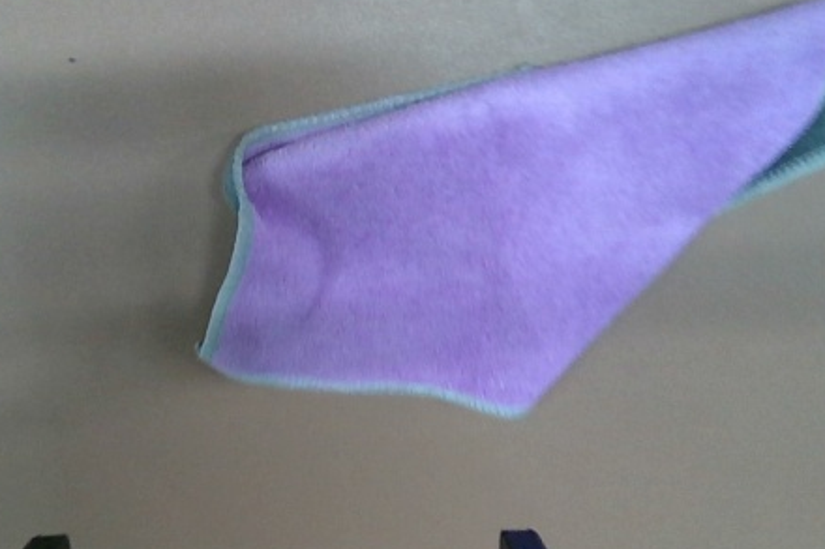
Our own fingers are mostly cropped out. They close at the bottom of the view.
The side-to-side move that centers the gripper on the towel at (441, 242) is 54 millimetres to the right.
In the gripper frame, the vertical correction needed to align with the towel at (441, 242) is 59 millimetres up.
